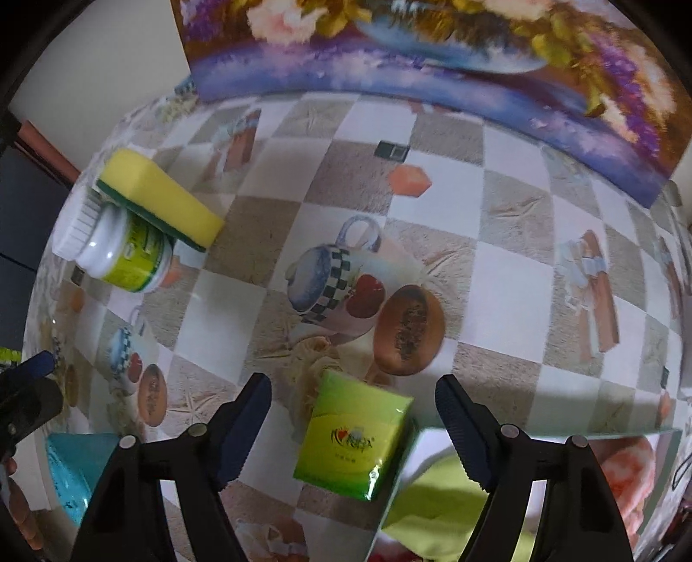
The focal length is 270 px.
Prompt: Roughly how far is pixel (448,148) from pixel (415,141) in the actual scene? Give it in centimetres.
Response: 2.7 cm.

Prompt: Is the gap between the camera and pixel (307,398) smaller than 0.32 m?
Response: Yes.

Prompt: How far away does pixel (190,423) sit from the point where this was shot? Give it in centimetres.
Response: 15.3 cm.

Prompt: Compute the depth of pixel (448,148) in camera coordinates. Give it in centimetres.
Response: 17.5 cm.

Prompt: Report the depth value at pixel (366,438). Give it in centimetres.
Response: 11.8 cm.

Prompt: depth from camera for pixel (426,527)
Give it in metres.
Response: 0.098 m.

